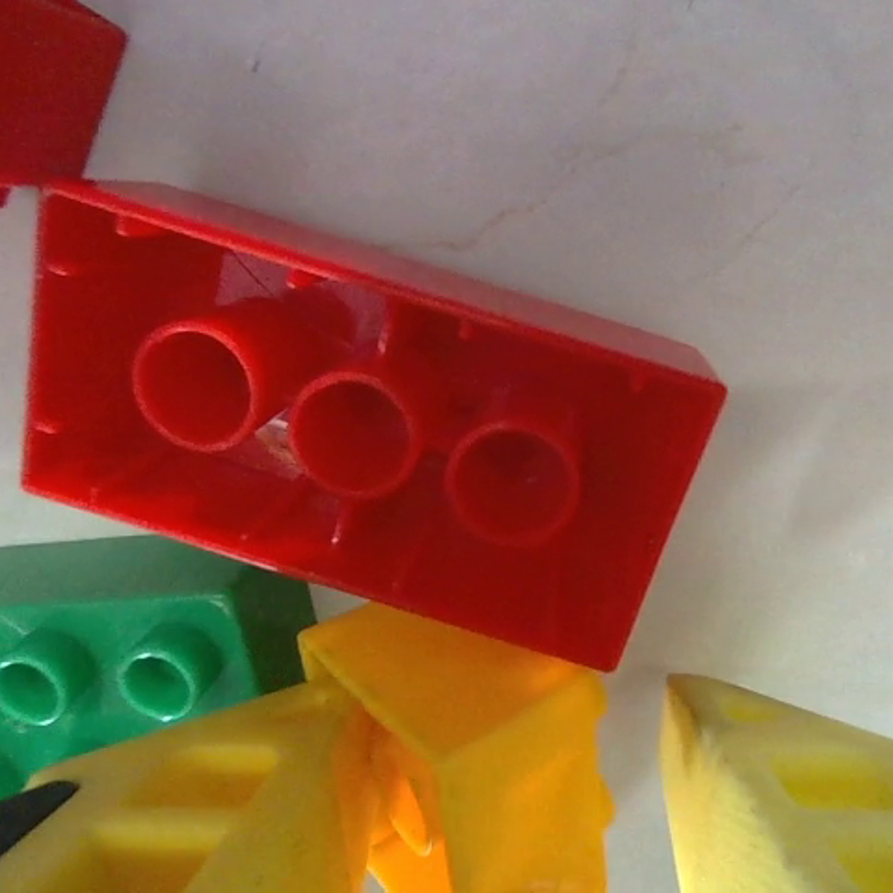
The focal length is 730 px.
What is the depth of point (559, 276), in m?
0.09
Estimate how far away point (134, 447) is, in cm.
7.9
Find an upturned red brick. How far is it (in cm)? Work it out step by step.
Location: (371, 419)
Opposite edges: (33, 318), (675, 517)
Size in pixels = sqrt((675 - 33)^2 + (517 - 318)^2) = 672 px
Real size ≈ 6.4 cm
Distance = focal length * real size / size in pixels = 730 * 6.4 / 672 = 7.0 cm
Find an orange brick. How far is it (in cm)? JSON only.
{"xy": [482, 763], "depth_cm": 7.5}
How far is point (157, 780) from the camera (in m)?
0.07
